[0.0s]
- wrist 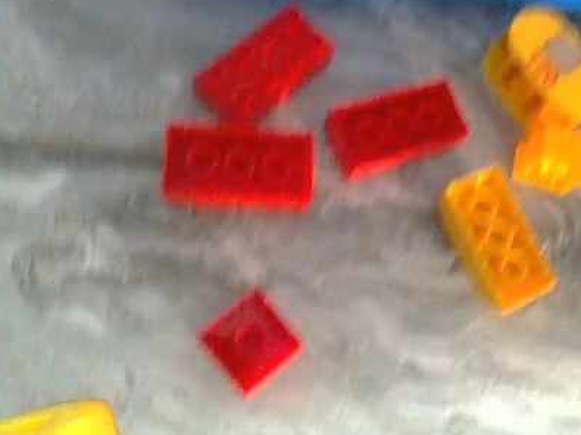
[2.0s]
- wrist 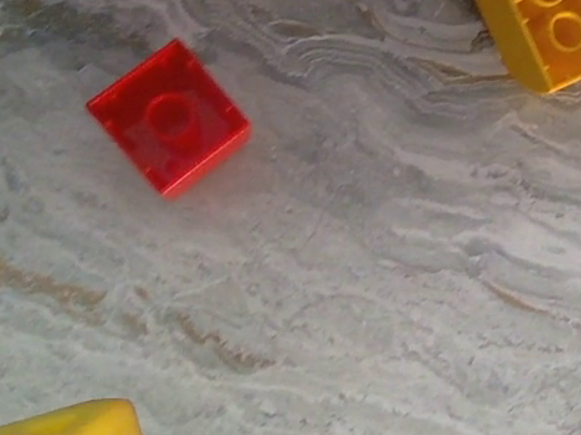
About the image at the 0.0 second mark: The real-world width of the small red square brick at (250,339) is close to 3.0 cm.
